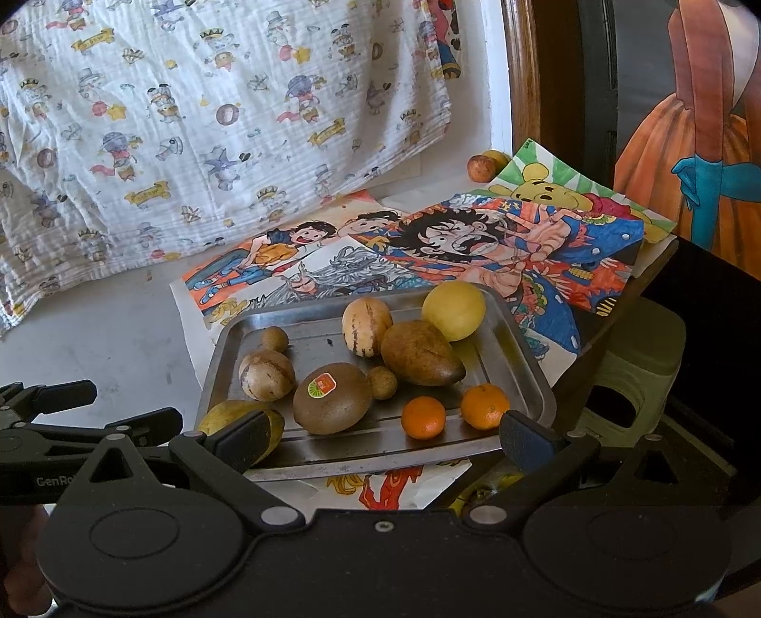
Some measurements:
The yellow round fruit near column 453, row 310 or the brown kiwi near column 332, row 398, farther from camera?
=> yellow round fruit
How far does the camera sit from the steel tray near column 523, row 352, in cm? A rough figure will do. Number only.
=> 30
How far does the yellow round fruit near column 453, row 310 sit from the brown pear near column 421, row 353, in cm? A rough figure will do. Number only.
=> 6
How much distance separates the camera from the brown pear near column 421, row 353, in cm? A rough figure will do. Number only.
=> 28
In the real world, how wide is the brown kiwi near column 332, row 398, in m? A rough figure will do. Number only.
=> 0.06
